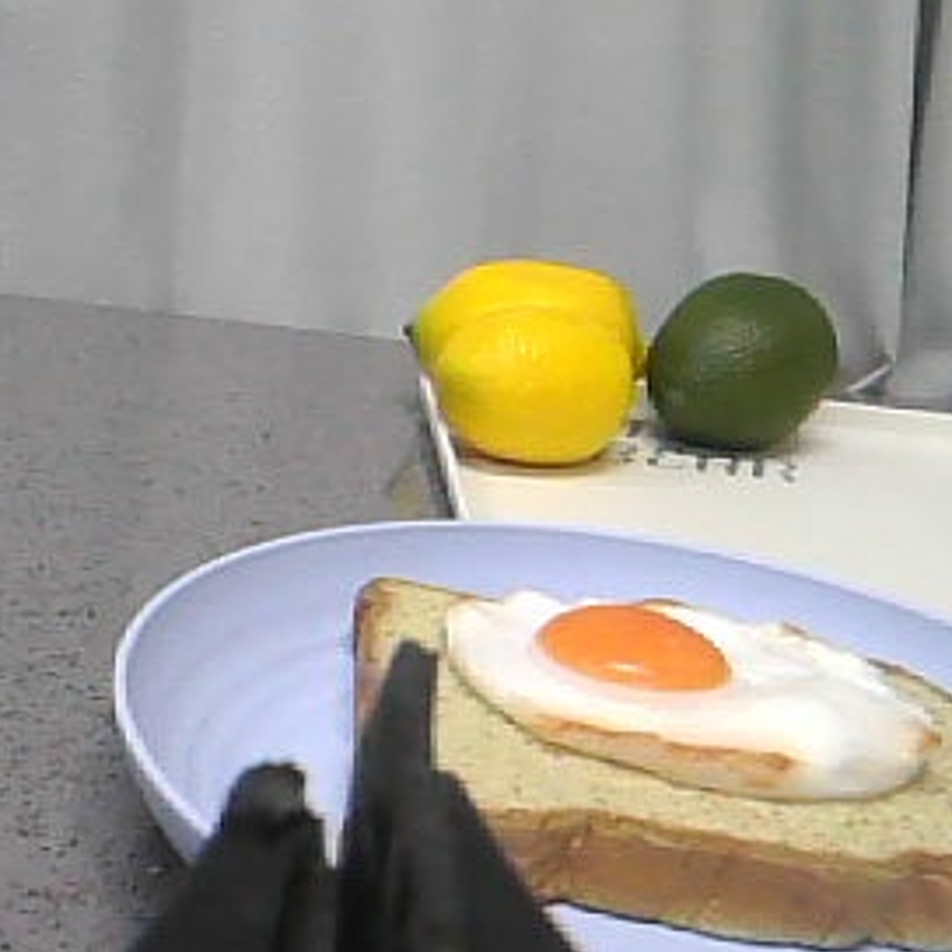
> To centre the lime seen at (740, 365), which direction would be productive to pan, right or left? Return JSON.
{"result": "right"}
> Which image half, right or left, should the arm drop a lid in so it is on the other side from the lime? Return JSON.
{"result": "left"}
